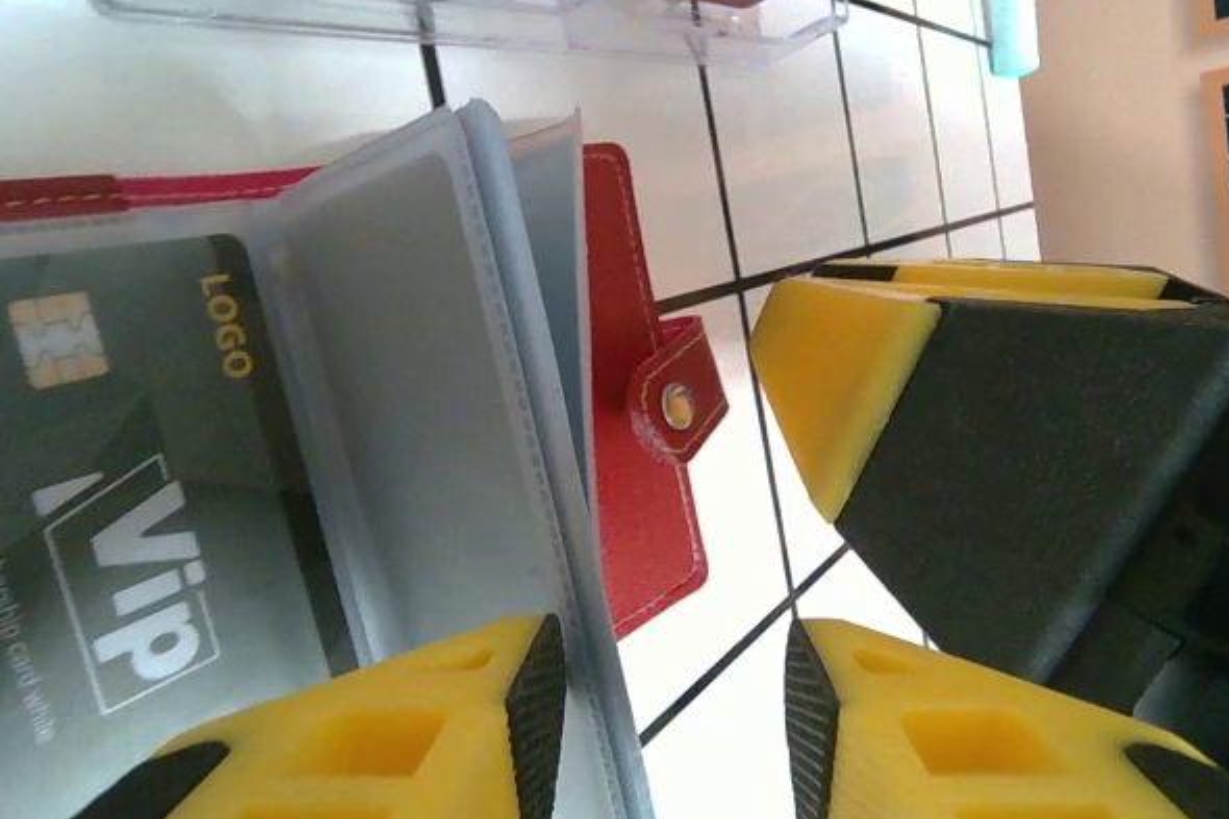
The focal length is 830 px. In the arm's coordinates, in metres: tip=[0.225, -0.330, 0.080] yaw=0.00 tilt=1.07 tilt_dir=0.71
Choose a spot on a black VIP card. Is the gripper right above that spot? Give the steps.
Black VIP card: pixel (169, 594)
Spot straight below the gripper: (592, 642)
Error right in the picture ≈ -0.027 m
Error up in the picture ≈ 0.004 m
Picture right, in the arm's axes = (cos(yaw), sin(yaw)) = (cos(0.00), sin(0.00)) = (1.000, 0.000)
Picture up, in the arm's axes = (-sin(yaw), cos(yaw)) = (0.000, 1.000)
Move = error right * picture right + error up * picture up = -0.027 * (1.000, 0.000) + 0.004 * (0.000, 1.000) = (-0.027, 0.004) m
New position = tip + move = (0.225, -0.330) + (-0.027, 0.004) = (0.198, -0.326) m
Length of the move = sqrt((-0.027)^2 + 0.004^2) = 0.027 m
Lined up (within 0.02 m)? 0.027 >= 0.02, so no
